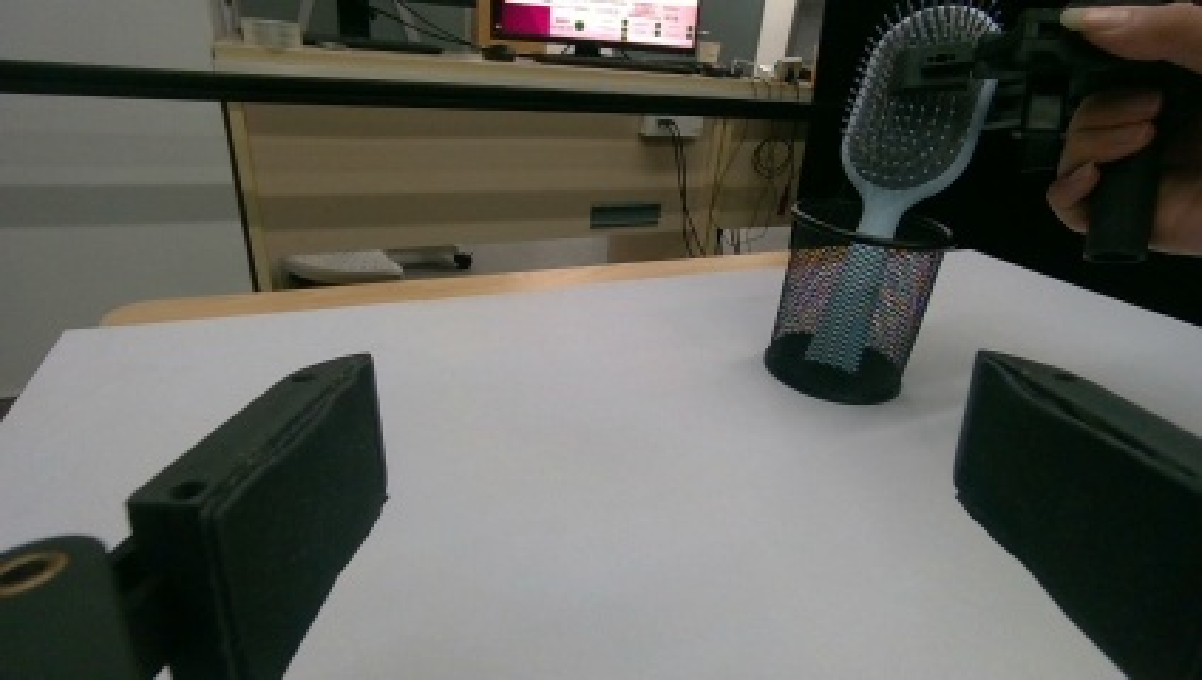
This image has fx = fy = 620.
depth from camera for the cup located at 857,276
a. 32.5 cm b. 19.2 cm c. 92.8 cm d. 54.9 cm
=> a. 32.5 cm
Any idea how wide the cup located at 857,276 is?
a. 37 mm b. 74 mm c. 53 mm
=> b. 74 mm
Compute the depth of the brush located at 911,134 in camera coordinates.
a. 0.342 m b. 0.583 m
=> a. 0.342 m
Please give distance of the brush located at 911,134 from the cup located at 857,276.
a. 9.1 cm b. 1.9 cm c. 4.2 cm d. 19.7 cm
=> a. 9.1 cm
